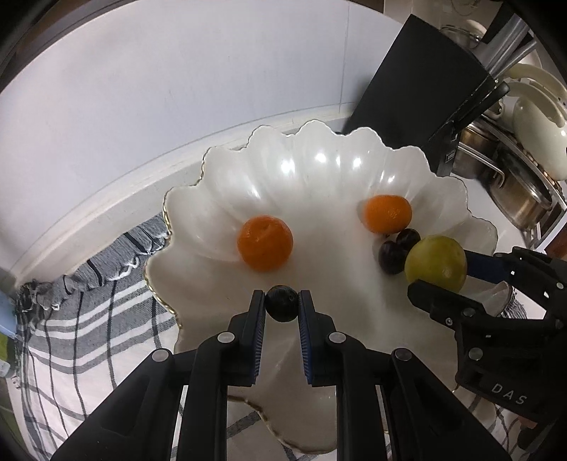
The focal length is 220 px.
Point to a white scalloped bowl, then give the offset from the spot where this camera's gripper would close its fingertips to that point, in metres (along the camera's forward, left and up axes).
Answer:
[319,166], offset (0.099, -0.042, 0.117)

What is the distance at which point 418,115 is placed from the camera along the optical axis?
0.587 ft

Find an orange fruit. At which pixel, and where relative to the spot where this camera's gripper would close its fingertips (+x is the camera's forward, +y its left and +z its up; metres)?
(265,243), offset (0.030, 0.011, 0.033)

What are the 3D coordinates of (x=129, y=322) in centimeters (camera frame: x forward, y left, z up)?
(15.7, 14.1, -7.6)

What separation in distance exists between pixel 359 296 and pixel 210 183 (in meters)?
0.16

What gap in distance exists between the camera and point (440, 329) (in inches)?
5.77

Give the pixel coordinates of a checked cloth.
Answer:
(82, 319)

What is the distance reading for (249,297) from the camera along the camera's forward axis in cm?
16.4

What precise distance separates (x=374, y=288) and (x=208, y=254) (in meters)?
0.14

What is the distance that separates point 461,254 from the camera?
0.355ft

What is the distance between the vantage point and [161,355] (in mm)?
62

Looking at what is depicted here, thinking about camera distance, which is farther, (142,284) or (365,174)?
(365,174)

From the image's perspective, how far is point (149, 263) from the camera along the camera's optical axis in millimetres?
113

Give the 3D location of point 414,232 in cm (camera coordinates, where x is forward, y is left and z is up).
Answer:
(17.1, -12.1, 0.8)

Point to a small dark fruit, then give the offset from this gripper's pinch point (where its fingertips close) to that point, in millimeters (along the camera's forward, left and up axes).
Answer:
(281,304), offset (-19, -1, 1)

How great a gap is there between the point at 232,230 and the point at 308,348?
0.459 ft

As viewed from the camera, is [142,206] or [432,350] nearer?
[432,350]

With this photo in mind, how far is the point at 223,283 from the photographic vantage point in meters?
0.16

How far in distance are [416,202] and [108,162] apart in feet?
1.10

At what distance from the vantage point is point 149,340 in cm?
14.9

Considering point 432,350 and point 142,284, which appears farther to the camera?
point 142,284
